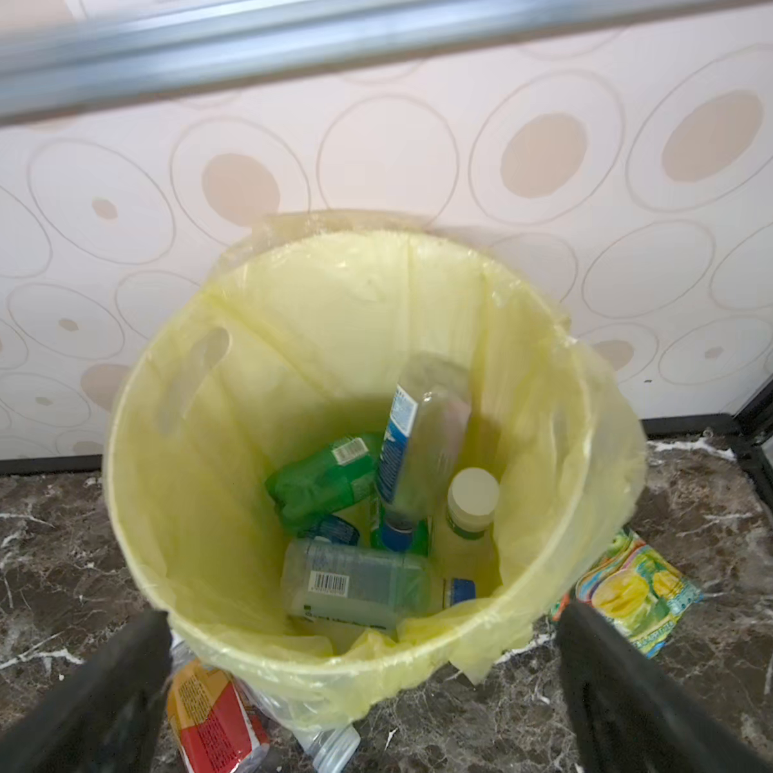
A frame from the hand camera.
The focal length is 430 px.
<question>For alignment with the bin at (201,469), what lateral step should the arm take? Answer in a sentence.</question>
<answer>The side offset from the fingertips to the bin at (201,469) works out to 11.3 centimeters to the left.</answer>
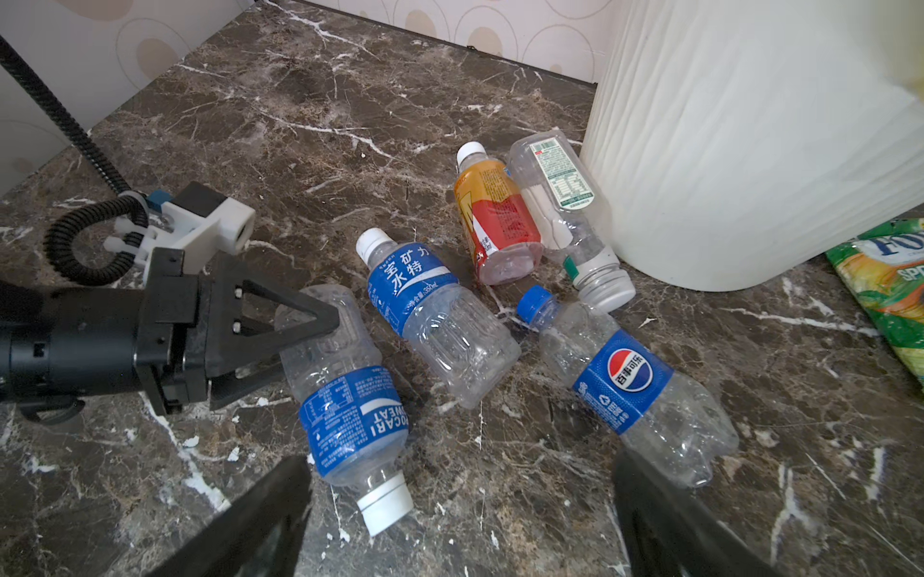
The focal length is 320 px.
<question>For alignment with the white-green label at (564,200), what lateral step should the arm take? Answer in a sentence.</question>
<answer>The side offset from the fingertips to the white-green label at (564,200) works out to 8.9 centimeters to the right.</answer>
